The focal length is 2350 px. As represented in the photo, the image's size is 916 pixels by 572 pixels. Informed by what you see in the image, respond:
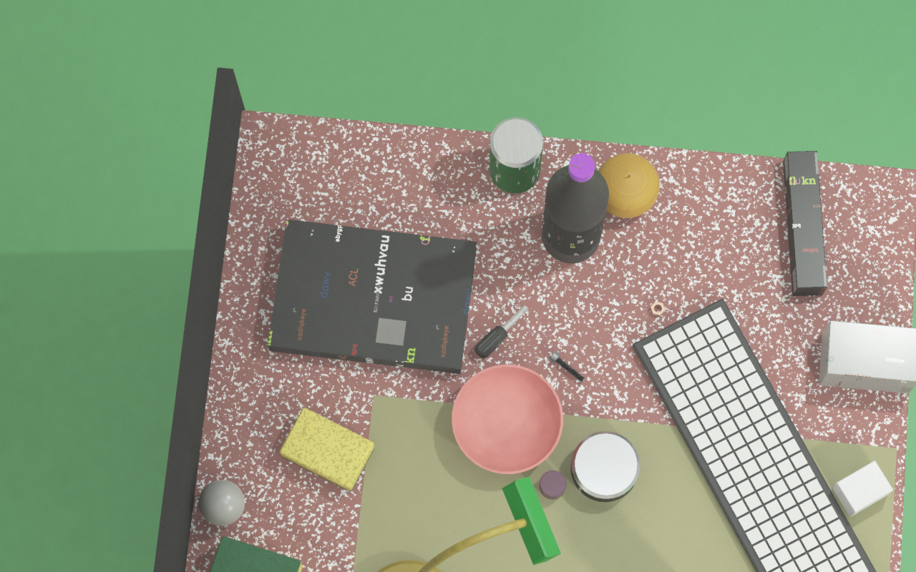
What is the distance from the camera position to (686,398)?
294.0 cm

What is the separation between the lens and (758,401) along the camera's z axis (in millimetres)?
2936

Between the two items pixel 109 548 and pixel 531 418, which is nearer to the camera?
pixel 531 418

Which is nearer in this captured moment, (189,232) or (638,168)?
(638,168)

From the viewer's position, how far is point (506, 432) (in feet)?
9.648

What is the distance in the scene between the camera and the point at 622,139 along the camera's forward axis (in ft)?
12.478

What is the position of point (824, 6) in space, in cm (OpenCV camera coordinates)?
(60.2, -46.1, 385.8)

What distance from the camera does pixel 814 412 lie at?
2949 mm

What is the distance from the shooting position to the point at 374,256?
2972 millimetres

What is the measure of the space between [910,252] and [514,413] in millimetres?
550

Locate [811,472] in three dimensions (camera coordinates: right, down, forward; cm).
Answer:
(44.0, 23.2, 291.3)

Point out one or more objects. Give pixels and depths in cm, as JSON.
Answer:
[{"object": "screwdriver", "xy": [497, 335], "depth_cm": 295.6}, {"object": "box", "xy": [804, 223], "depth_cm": 296.4}]

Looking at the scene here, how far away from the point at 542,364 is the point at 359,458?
26.3 cm

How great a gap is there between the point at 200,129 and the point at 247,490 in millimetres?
1032

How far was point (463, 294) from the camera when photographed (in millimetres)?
2959

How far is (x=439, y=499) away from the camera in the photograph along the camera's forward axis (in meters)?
2.925

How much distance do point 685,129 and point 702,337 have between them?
91.0cm
